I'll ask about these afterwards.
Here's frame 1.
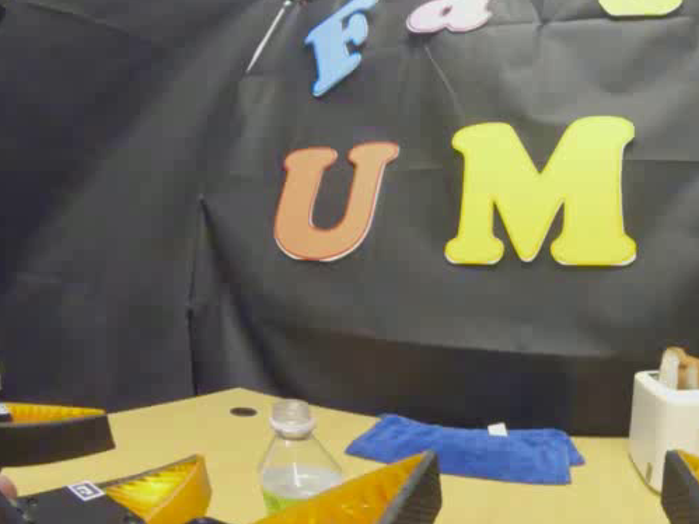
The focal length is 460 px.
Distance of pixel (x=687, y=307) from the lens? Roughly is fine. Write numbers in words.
Fifty-six centimetres.
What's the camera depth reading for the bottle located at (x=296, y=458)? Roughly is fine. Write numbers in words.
Twenty-seven centimetres.
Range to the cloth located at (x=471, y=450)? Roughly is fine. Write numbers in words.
Sixty-three centimetres.
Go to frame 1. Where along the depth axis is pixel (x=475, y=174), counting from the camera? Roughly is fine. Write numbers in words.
Eighty-three centimetres.
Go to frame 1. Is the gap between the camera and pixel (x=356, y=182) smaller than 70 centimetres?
No.
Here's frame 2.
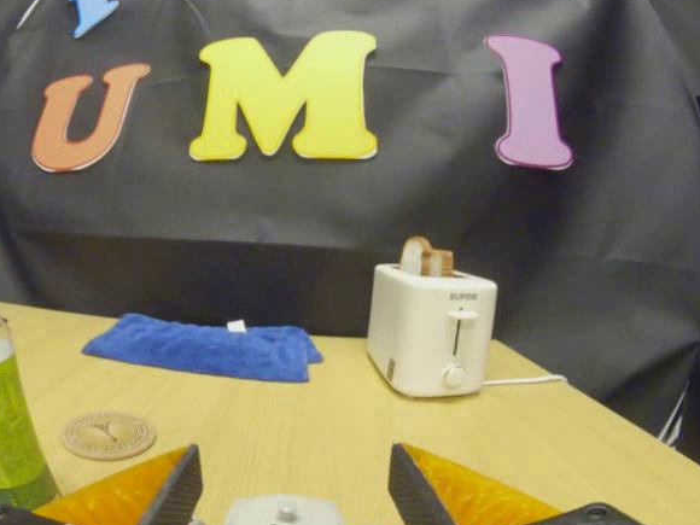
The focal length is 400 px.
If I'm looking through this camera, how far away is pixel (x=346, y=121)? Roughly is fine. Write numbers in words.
Sixty-five centimetres.
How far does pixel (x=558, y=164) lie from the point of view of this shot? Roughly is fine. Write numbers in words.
Sixty centimetres.
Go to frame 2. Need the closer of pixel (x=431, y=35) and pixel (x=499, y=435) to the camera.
Pixel (x=499, y=435).
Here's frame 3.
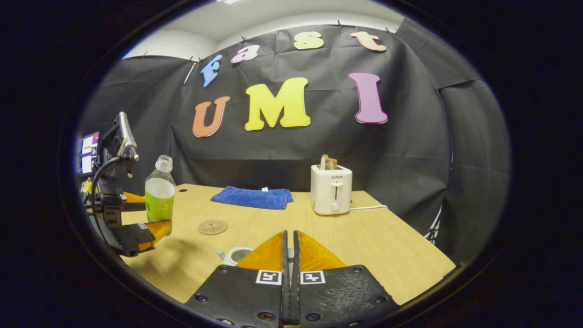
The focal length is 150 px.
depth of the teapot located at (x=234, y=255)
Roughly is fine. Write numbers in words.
Eighteen centimetres.
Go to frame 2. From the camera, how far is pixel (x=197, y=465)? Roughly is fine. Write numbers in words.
Thirteen centimetres.
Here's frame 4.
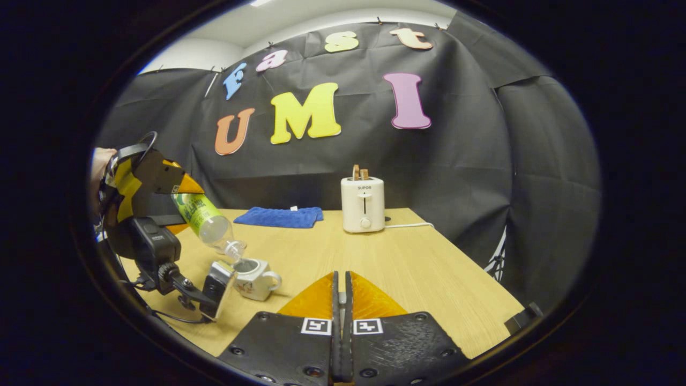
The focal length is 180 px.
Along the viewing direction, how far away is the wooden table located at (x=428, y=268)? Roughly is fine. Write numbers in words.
Twenty-seven centimetres.
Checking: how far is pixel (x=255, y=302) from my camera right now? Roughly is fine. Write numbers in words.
Nineteen centimetres.
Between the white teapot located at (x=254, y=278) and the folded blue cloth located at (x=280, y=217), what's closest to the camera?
The white teapot.
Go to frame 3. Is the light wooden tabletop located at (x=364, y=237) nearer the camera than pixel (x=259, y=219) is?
Yes.
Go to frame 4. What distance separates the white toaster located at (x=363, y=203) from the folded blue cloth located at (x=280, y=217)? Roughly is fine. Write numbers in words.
Thirty-five centimetres.
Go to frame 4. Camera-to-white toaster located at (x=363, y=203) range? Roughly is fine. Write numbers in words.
Forty-six centimetres.
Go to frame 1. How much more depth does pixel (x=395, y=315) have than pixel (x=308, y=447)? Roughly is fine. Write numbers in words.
Fifty-nine centimetres.
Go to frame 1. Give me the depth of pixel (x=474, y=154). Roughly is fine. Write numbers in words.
Eighty-four centimetres.
